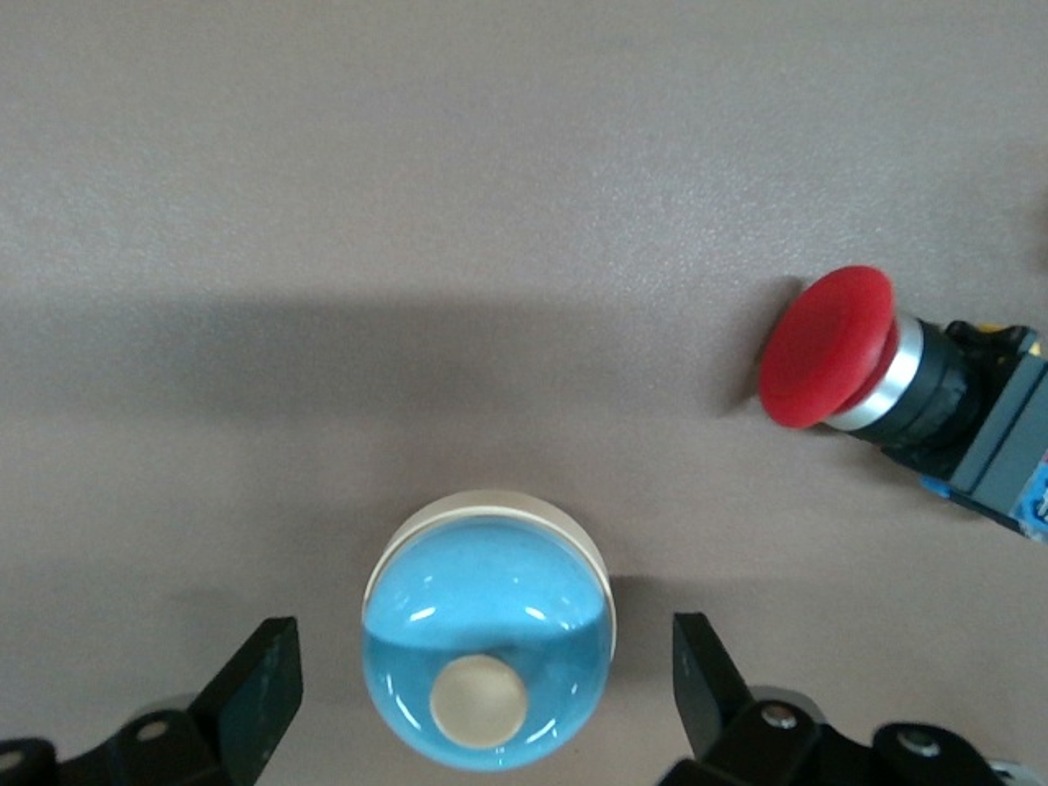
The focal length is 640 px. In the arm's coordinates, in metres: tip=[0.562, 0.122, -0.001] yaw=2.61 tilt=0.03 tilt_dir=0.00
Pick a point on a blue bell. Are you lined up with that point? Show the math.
Blue bell: at (487, 654)
Where the gripper would land: (485, 626)
Gap right in the picture ≈ 0.003 m
Gap up in the picture ≈ 0.010 m, after correcting for the viewing angle (in raw pixels, the point is below the landing spot)
Picture right, in the arm's axes = (cos(yaw), sin(yaw)) = (cos(2.61), sin(2.61)) = (-0.862, 0.507)
Picture up, in the arm's axes = (-sin(yaw), cos(yaw)) = (-0.507, -0.862)
Move = gap right × picture right + gap up × picture up = 0.003 × (-0.862, 0.507) + 0.010 × (-0.507, -0.862) = (-0.008, -0.007) m
Goal = tip + move = (0.562, 0.122) + (-0.008, -0.007) = (0.554, 0.115) m
Distance to move = √((-0.008)² + (-0.007)²) = 0.011 m
Lined up (within 0.02 m)? 0.011 < 0.02, so yes
